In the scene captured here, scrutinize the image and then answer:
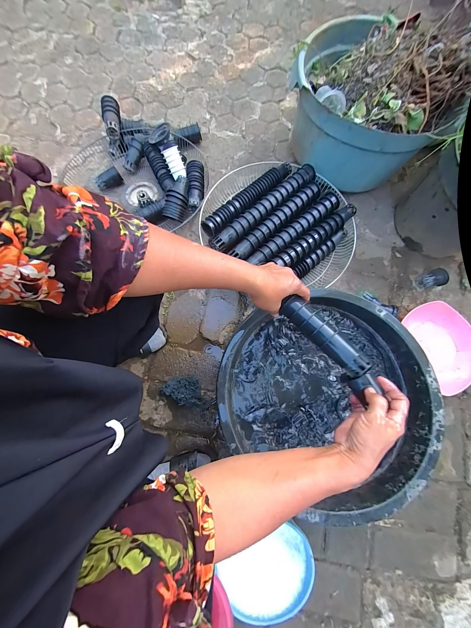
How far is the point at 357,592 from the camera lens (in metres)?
0.501

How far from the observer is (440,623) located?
502mm

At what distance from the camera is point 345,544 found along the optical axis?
20.22 inches

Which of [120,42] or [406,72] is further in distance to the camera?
[120,42]

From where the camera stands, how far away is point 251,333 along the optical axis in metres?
0.468

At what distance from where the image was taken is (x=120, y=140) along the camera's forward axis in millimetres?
726

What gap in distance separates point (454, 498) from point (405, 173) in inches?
38.13

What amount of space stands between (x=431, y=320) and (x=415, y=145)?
1.488 ft

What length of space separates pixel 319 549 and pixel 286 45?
1634 mm

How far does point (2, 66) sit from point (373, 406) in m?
1.601

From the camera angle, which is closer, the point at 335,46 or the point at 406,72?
the point at 406,72

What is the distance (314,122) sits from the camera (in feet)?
1.806

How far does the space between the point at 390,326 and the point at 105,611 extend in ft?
1.764

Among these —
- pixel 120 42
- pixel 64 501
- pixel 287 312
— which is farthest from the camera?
pixel 120 42

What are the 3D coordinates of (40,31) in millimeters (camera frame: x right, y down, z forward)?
(-743, -1073, 842)

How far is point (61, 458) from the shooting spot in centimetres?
18.2

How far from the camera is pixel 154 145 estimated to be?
2.250ft

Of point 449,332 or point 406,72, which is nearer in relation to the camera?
point 406,72

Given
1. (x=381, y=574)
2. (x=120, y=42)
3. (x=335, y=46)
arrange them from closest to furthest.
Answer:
(x=381, y=574)
(x=335, y=46)
(x=120, y=42)

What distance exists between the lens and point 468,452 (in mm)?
562

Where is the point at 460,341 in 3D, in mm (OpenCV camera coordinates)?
(626, 79, 601)

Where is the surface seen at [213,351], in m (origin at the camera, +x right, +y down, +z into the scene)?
(-0.064, 0.105, 0.605)

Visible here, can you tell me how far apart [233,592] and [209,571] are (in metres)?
0.395
